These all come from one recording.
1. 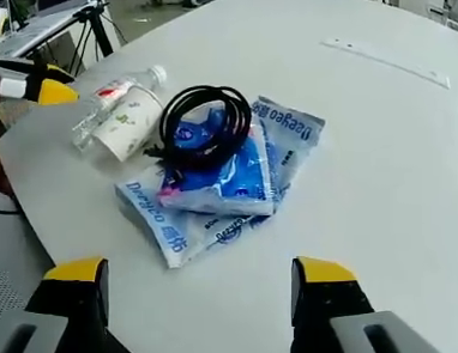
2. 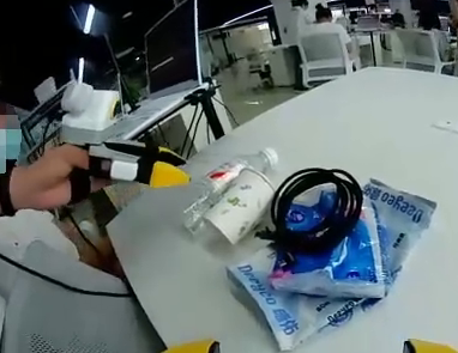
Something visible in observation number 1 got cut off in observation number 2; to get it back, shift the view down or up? down
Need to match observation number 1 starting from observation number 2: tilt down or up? down
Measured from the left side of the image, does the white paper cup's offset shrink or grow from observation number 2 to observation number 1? shrink
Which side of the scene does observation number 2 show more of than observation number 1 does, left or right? left
